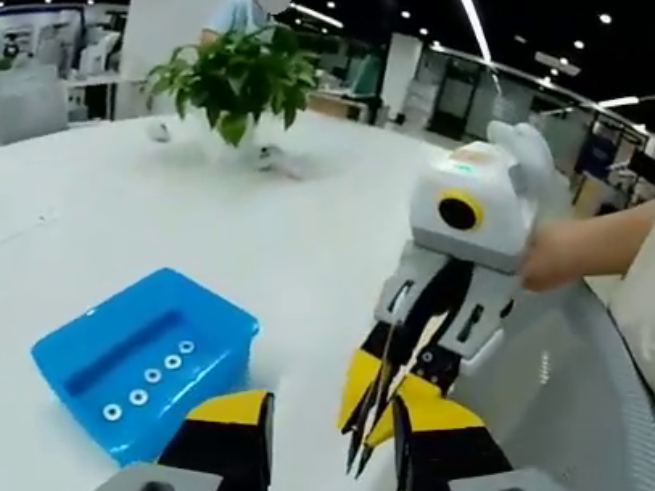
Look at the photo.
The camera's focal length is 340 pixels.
The surface at 221,142 and the surface at 581,258 are 30.7 inches apart.
The surface at 111,74 is at a depth of 90.2 inches.
The distance between the camera and the surface at 622,285 comes out to 8.2 inches.
Checking the surface at 221,142 against the surface at 298,274, the farther from the camera turns out to be the surface at 221,142.
The surface at 581,258 has a depth from the camera of 8.3 inches.
The actual distance between the surface at 622,285 and the surface at 111,74 is close to 133.2 inches.
Measured from the camera, the surface at 313,477 is 8.5 inches away.
